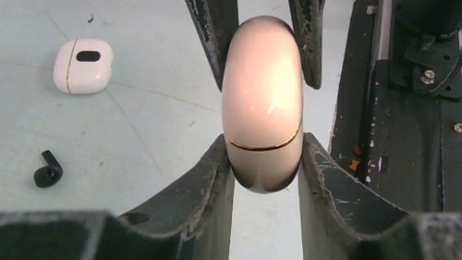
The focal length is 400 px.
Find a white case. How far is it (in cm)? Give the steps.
Location: (82, 66)
Endpoints: (53, 67), (111, 67)
Size in pixels = 111 - 53 = 58 px
Physical size ≈ 4.6 cm
Depth = focal length × physical size / size in pixels = 400 × 4.6 / 58 = 31.7 cm
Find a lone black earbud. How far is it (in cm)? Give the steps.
Location: (48, 170)
Endpoints: (43, 187), (54, 157)
Size in pixels = √((54 - 43)² + (187 - 157)²) = 32 px
Physical size ≈ 2.2 cm
Depth = focal length × physical size / size in pixels = 400 × 2.2 / 32 = 27.5 cm
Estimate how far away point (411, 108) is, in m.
0.359
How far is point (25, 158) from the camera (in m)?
0.297
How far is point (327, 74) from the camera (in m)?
0.380
